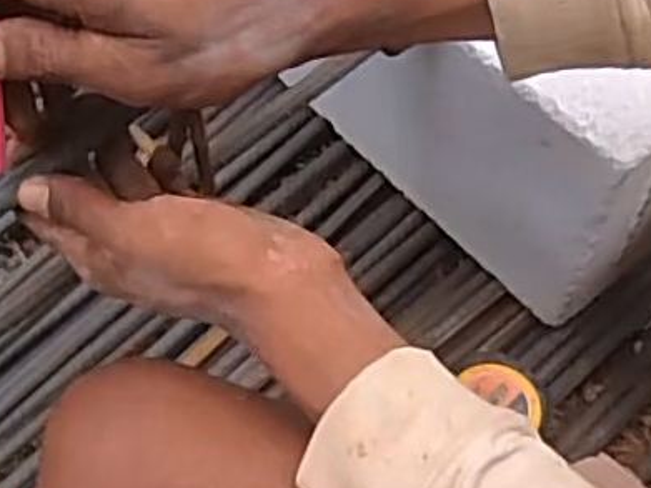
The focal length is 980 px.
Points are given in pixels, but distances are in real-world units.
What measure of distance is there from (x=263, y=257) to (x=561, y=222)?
0.256 m

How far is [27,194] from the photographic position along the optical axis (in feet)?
1.308

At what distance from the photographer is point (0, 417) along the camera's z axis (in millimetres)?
678

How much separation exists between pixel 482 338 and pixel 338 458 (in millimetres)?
345

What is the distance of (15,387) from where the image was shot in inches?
27.00

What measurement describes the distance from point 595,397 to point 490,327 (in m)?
0.097

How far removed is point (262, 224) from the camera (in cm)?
38.8

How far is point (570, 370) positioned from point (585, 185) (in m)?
0.192

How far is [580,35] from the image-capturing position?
0.369 meters

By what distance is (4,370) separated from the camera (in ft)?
2.277

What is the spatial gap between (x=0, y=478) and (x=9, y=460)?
14mm

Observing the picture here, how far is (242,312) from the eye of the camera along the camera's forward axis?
373mm

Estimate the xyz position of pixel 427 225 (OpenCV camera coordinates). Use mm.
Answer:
(75, -13, 731)

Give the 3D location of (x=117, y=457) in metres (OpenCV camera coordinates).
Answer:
(-0.082, 0.084, 0.378)

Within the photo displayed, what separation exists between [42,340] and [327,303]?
38.2cm

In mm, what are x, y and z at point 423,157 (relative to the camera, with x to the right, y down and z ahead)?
(73, -64, 734)

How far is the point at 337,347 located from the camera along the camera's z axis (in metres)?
0.367

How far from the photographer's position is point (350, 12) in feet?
1.178
